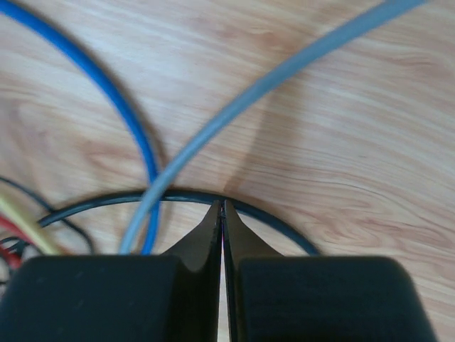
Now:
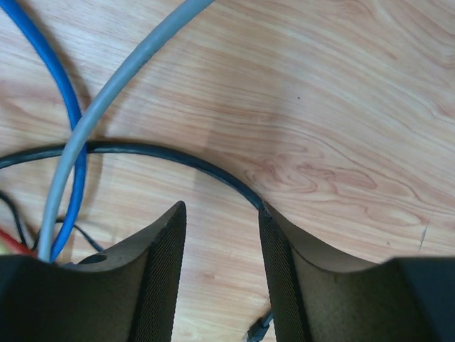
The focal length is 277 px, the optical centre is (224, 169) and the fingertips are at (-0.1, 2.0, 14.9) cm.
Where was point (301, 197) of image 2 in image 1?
[363, 250]
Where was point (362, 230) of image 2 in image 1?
[433, 288]
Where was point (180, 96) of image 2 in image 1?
[241, 154]
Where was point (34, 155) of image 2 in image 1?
[109, 201]
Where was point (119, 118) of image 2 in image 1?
[184, 173]
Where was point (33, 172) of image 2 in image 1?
[108, 214]
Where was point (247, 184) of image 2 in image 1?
[303, 235]
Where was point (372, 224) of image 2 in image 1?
[446, 282]
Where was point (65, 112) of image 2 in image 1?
[140, 166]
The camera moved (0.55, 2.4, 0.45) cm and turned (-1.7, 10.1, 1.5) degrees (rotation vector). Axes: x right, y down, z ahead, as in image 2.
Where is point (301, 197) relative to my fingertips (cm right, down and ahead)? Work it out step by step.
Same point in image 1: (363, 250)
Lens distortion: small
With the camera's turn undone = (363, 250) rotated by (1.7, -10.1, -1.5) degrees = (307, 233)
Parallax in y = 233 − 197 = 36 px
Pixels from centre = 233 − 169 = 64 px
Depth = (focal length × move down − pixels from centre × move ahead) / parallax = (277 × 2.4 − 64 × 0.45) / 36 = (664.8 − 28.8) / 36 = 636 / 36 = 17.7 cm
Right of the camera = (x − centre x) × depth / focal length = (301 − 224) × 17.7 / 277 = 4.9 cm
Down from the camera = (y − centre y) × depth / focal length = (197 − 169) × 17.7 / 277 = 1.8 cm
Offset = (right, down, depth) − fingertips = (4.9, 1.8, 17.7) − (-0.1, 2.0, 14.9) = (5.0, -0.2, 2.8) cm
Between the fingers? no
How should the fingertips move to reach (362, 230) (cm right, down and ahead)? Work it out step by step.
Same point in image 1: (433, 288)
Lens distortion: small
With the camera's turn undone = (433, 288) rotated by (1.7, -10.1, -1.5) degrees = (365, 262)
Parallax in y = 262 − 230 = 32 px
Pixels from centre = 262 − 169 = 93 px
Depth = (focal length × move down − pixels from centre × move ahead) / parallax = (277 × 2.4 − 93 × 0.45) / 32 = (664.8 − 41.85) / 32 = 622.95 / 32 = 19.5 cm
Right of the camera = (x − centre x) × depth / focal length = (362 − 224) × 19.5 / 277 = 9.7 cm
Down from the camera = (y − centre y) × depth / focal length = (230 − 169) × 19.5 / 277 = 4.3 cm
Offset = (right, down, depth) − fingertips = (9.7, 4.3, 19.5) − (-0.1, 2.0, 14.9) = (9.8, 2.3, 4.6) cm
Between the fingers? no
